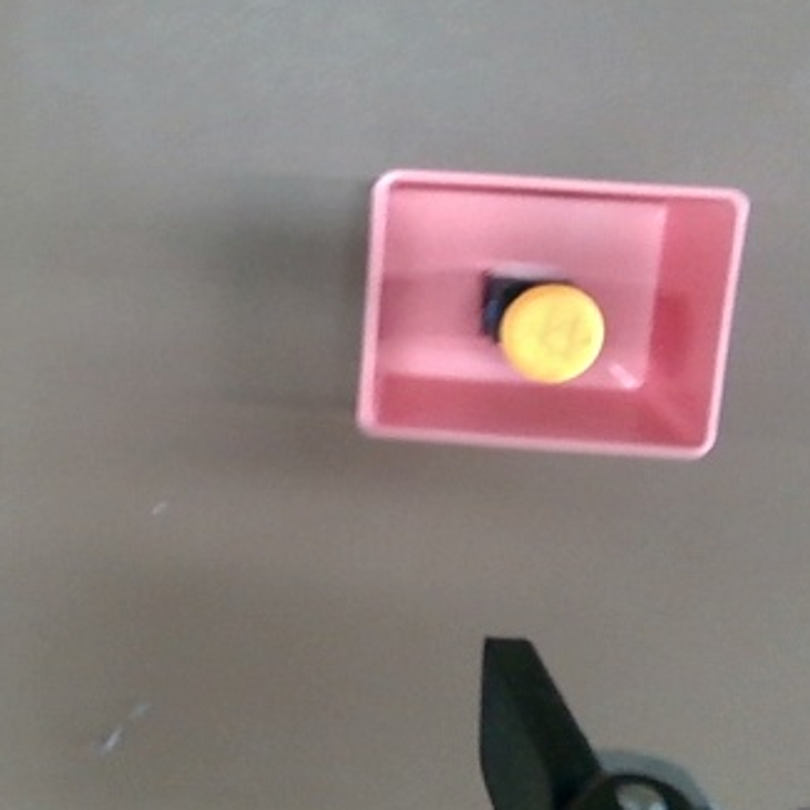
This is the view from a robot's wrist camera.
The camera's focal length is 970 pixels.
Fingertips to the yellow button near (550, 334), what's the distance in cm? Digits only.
24.9
